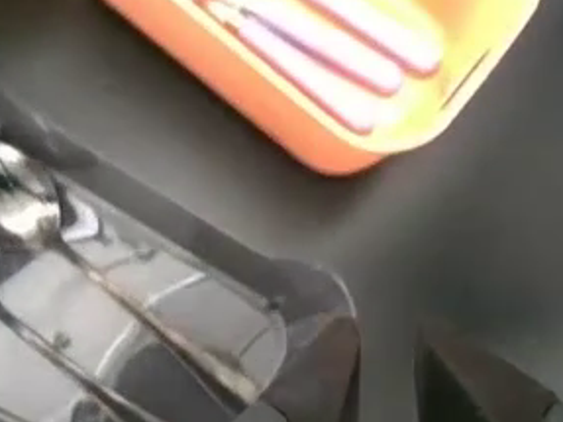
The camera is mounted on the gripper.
How far is point column 71, row 332 from me, looking through this camera? Round it. Roughly 11 inches from the viewpoint.
Give the 3D distance separating point column 71, row 332 and point column 73, row 165. Round it. It comes to 3 inches.
If I'm looking through this camera, how far away is point column 69, row 4? Round it. 13 inches or so.
